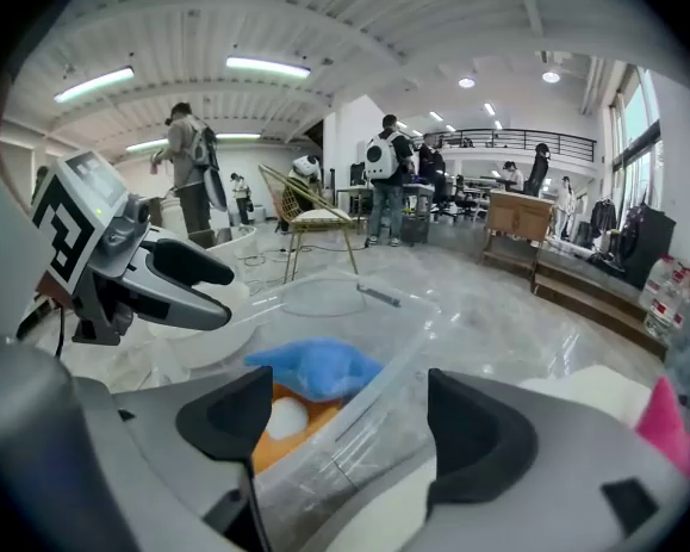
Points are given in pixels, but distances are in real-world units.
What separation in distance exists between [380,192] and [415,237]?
0.845 metres

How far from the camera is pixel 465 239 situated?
201.2 centimetres

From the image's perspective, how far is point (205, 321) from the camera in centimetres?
13.1

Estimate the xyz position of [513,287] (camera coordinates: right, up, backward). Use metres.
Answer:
(1.404, -0.092, -1.167)

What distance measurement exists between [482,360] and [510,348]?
0.206 meters

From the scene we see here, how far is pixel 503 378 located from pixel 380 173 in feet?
6.540

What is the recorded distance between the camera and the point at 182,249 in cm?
16.0

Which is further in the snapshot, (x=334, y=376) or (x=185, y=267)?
(x=334, y=376)

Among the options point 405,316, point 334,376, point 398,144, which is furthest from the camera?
point 398,144

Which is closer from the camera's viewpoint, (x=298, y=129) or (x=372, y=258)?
(x=372, y=258)

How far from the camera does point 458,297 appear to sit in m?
1.065

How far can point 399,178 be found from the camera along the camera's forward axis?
1888mm

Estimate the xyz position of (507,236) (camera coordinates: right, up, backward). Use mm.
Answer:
(1829, 459, -1593)

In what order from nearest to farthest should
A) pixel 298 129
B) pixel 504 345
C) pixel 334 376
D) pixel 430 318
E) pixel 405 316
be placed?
pixel 334 376 < pixel 430 318 < pixel 405 316 < pixel 504 345 < pixel 298 129

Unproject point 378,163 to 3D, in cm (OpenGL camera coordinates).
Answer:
(34.9, 119.8, -172.8)

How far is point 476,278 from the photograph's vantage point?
1.346 m

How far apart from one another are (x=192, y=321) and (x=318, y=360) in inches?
11.45

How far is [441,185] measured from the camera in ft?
8.735

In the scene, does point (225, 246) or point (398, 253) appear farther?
point (398, 253)

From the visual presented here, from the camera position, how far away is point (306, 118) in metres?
3.571

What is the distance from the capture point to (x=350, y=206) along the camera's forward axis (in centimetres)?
365.6

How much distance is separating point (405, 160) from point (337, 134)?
234.0cm

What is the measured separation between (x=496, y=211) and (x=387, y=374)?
1.932 meters
